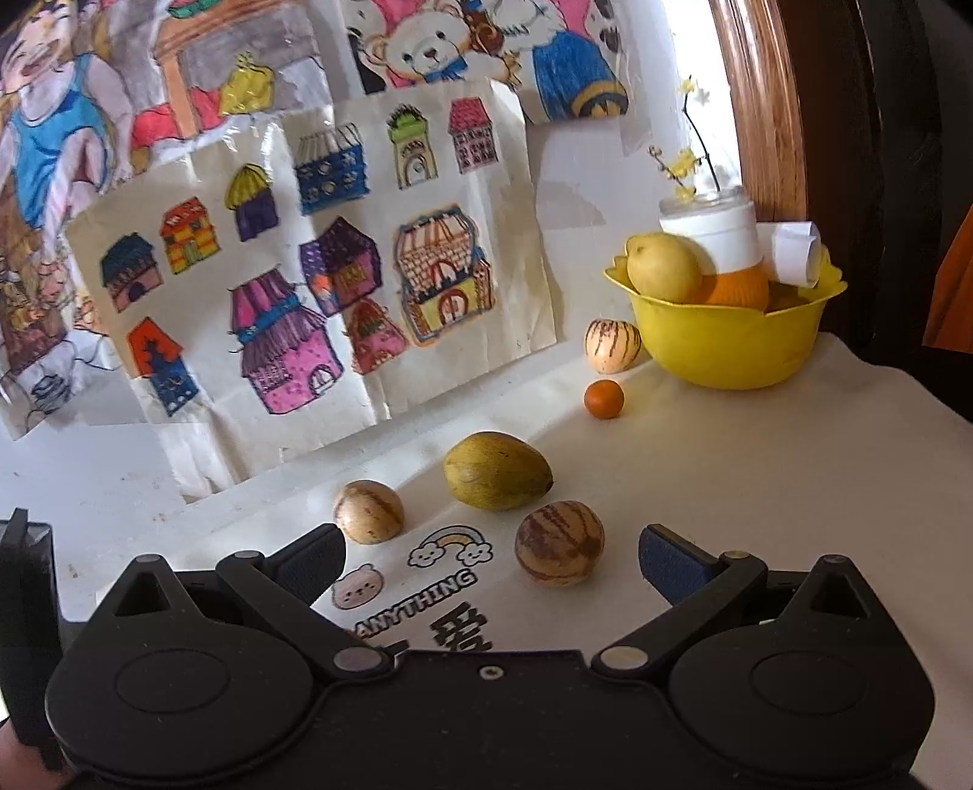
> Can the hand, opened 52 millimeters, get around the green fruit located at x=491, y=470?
nope
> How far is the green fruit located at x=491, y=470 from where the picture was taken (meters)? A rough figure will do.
about 0.29 meters
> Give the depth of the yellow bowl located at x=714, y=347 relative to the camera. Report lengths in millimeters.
about 309 millimeters
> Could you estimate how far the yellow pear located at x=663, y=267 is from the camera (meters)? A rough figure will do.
about 0.29 meters
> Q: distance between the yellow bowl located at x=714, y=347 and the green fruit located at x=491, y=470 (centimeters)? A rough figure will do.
about 19 centimeters
